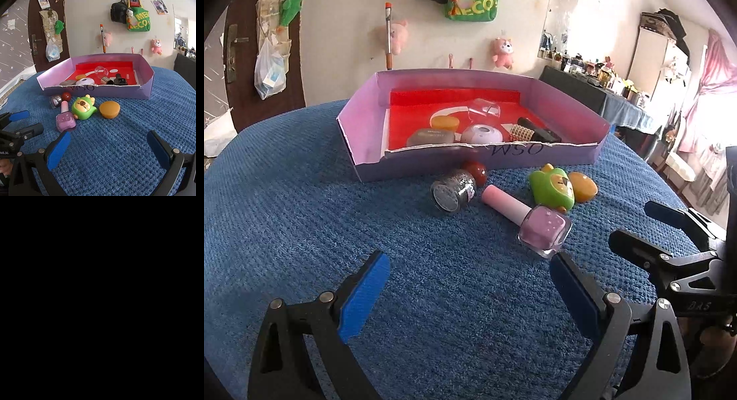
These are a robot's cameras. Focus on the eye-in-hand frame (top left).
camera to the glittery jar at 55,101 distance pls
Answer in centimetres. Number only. 19.4
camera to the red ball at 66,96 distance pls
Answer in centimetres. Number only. 20.6
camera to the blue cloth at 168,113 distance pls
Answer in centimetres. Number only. 16.6
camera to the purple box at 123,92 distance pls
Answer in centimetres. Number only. 19.8
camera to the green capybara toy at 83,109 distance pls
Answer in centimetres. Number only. 15.6
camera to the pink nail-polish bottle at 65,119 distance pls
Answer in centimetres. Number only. 15.0
